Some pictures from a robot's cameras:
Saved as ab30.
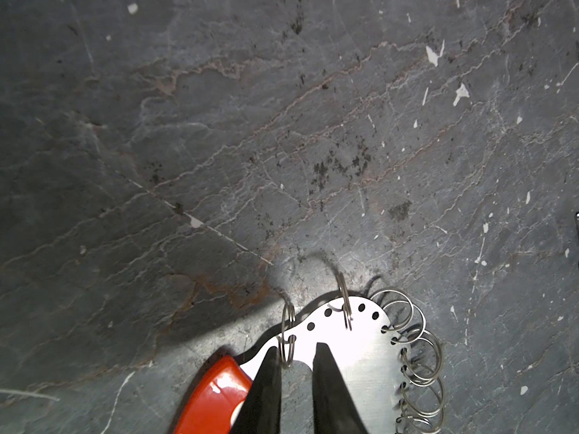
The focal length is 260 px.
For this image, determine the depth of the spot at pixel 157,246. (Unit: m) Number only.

0.099

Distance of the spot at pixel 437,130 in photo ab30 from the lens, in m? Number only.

0.127

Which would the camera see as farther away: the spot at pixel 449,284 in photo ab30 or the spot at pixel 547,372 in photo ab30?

spot at pixel 547,372 in photo ab30

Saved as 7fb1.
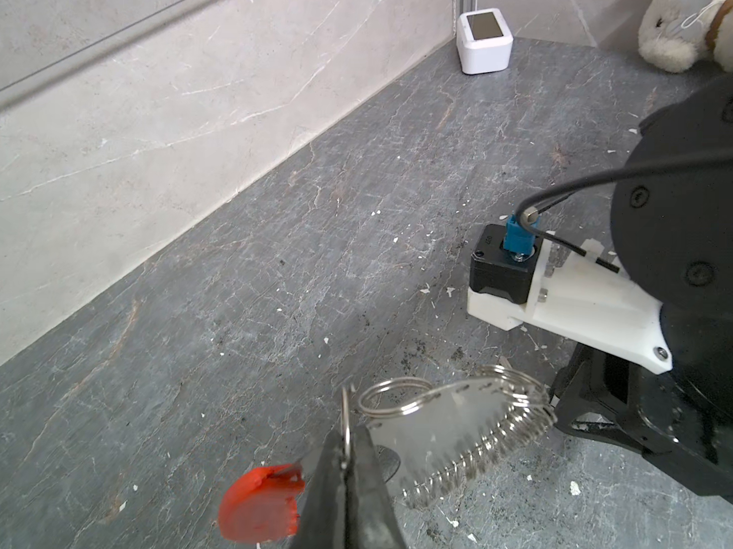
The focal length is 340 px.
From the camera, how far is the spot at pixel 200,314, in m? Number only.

0.395

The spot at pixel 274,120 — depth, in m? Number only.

0.533

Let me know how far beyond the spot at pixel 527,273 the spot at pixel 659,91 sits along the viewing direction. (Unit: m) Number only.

0.290

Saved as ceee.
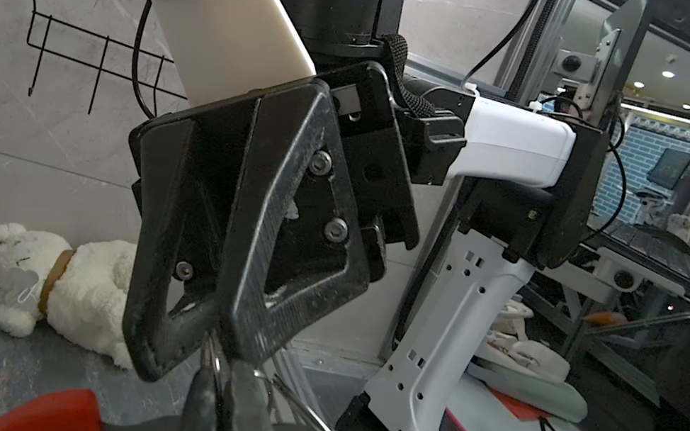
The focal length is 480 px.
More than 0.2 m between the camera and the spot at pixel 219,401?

no

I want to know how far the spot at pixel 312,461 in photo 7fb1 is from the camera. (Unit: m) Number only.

0.096

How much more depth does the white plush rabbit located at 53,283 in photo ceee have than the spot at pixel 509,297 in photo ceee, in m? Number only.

0.079

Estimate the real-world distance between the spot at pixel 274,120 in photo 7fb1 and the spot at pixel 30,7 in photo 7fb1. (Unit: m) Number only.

0.291

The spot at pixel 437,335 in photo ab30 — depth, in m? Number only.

0.150

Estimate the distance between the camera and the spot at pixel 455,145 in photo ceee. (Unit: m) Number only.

0.276

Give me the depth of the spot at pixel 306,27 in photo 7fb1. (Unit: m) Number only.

0.504

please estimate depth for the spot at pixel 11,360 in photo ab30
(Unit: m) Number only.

0.093

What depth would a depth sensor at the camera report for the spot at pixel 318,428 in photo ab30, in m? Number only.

0.073

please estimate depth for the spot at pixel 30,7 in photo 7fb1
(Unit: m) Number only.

0.305

